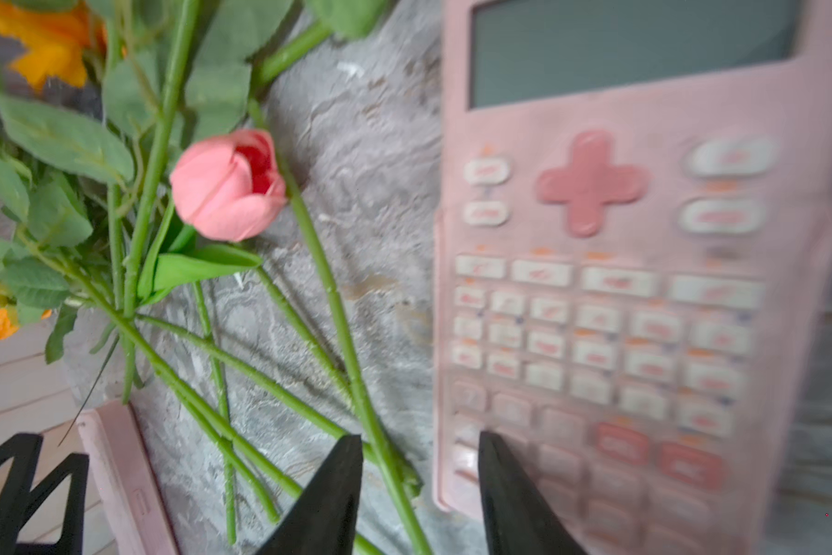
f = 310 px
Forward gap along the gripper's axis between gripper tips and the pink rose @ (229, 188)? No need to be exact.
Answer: 5 centimetres from the fingertips.
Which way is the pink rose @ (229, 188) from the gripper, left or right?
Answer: Left, as far as I can tell.
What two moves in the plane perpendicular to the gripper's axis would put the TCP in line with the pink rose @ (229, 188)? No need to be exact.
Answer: You'd move 7 centimetres left and 6 centimetres up.
